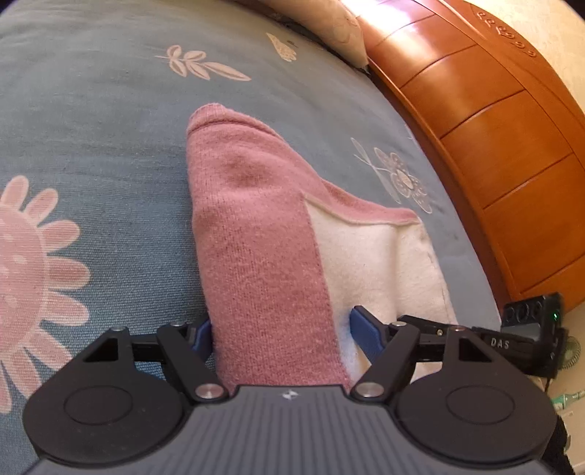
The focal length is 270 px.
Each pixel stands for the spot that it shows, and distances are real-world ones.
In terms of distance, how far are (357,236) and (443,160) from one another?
695 millimetres

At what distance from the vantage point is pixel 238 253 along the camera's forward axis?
0.115 metres

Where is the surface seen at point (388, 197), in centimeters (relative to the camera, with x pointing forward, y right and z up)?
(37.7, 14.3, 7.3)

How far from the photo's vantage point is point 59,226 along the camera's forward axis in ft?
0.363

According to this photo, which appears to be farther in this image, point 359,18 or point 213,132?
point 359,18

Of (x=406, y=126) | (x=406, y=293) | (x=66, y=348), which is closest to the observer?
(x=66, y=348)

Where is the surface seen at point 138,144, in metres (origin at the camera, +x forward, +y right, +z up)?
(0.166, -0.110, 0.075)

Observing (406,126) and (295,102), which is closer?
(295,102)

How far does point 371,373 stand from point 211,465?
0.161 feet

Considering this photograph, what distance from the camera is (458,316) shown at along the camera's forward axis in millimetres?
355

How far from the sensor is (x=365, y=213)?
0.224 metres

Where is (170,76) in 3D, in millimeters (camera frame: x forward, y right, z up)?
(218, -121, 174)

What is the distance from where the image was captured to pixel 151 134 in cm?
17.7

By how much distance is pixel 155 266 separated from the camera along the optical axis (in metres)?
0.140

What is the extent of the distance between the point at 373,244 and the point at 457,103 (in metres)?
0.798

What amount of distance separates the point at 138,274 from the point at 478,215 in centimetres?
77.3

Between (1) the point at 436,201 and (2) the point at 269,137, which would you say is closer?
(2) the point at 269,137

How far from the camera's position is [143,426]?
4.5 cm

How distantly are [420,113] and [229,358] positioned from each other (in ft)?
3.059

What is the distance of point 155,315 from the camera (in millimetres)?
128

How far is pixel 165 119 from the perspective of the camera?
191mm

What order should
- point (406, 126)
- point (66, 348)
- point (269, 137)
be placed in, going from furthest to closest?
1. point (406, 126)
2. point (269, 137)
3. point (66, 348)

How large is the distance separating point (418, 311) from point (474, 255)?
1.778ft
